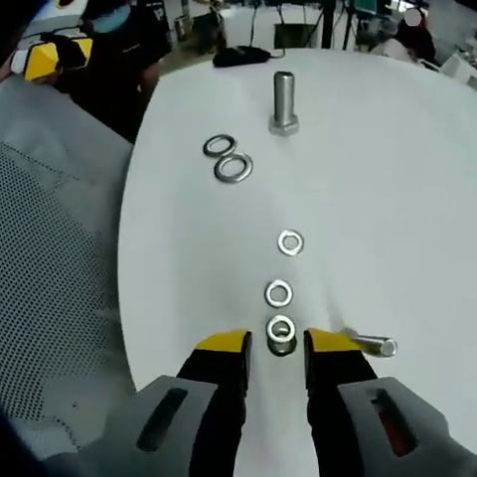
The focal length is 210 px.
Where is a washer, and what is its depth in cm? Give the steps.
Position in the image: (278, 283)
Edge pixels: (279, 279), (279, 307)
Size in pixels = 307 - 279 = 28 px
Real size ~ 1.9 cm
Distance = focal length * real size / size in pixels = 210 * 1.9 / 28 = 14.2 cm
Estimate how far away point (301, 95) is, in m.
0.238
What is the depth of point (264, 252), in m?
0.154
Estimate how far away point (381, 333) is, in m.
0.125
